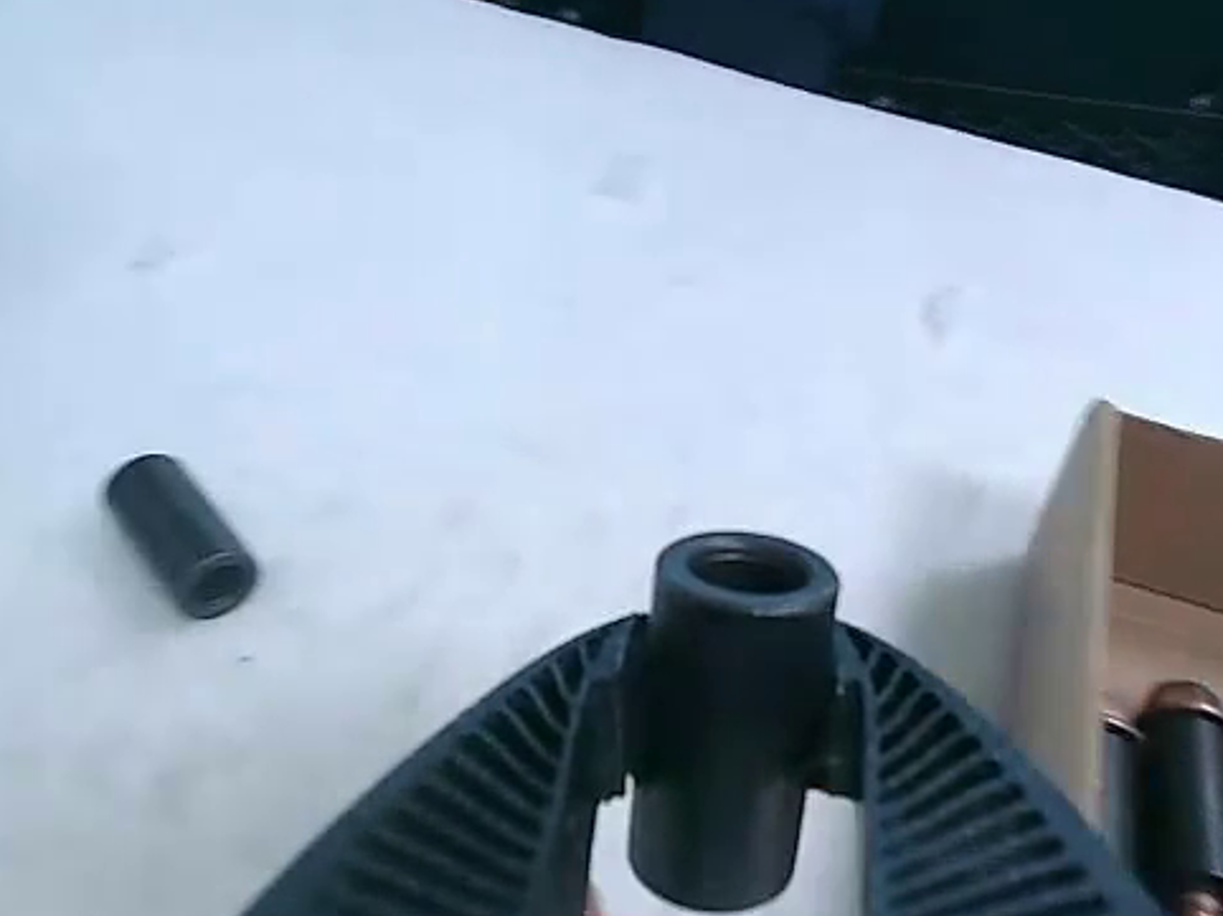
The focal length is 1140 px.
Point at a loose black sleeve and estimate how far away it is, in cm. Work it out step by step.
Location: (181, 536)
Edges: (124, 463), (233, 607)
Apparent size = √((233 - 124)² + (607 - 463)²) = 181 px
Actual size ≈ 4.1 cm
Distance = focal length · actual size / apparent size = 1140 · 4.1 / 181 = 25.8 cm
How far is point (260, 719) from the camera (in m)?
0.226
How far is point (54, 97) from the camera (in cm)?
36.3
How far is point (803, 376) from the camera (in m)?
0.329
